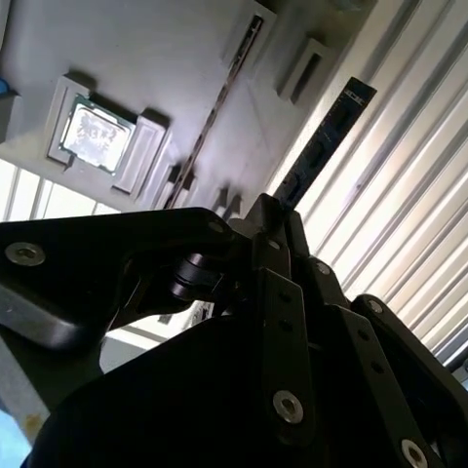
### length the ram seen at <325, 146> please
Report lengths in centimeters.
5.2 centimeters

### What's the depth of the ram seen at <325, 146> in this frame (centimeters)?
13.6 centimeters

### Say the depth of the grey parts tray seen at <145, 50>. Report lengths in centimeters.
21.9 centimeters

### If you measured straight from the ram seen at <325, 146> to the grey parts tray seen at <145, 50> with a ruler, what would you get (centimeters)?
14.2 centimeters

